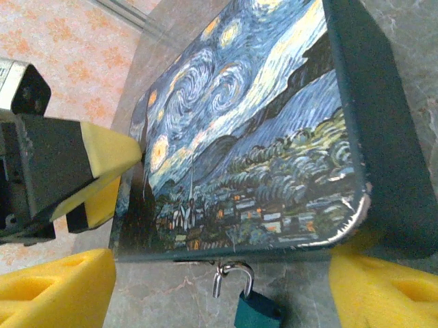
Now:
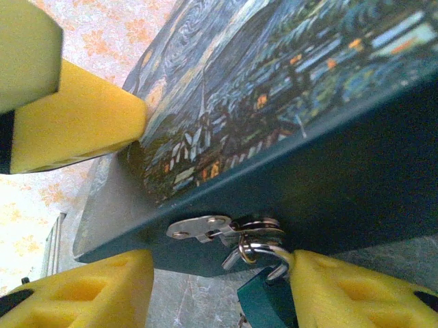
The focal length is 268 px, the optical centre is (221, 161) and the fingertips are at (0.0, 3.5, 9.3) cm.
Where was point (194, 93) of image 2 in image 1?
[186, 174]
